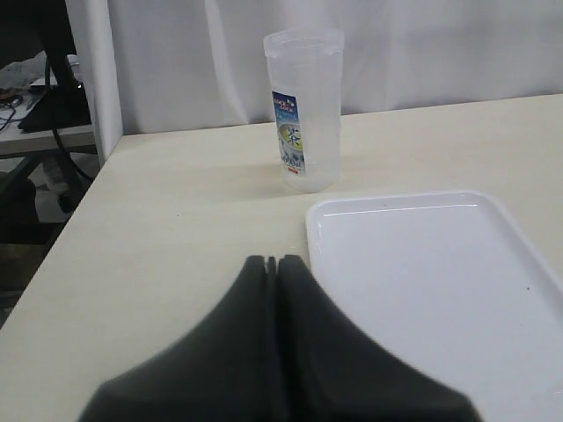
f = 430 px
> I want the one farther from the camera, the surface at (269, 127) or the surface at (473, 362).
The surface at (269, 127).
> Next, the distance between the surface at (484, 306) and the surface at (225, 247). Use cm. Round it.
24 cm.
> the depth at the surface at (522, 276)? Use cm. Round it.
37 cm.
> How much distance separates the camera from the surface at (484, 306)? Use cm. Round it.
34 cm.
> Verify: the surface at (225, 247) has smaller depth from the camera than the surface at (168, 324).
No.
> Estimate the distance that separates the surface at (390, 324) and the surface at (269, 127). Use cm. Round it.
41 cm.
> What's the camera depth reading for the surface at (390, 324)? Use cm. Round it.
34 cm.
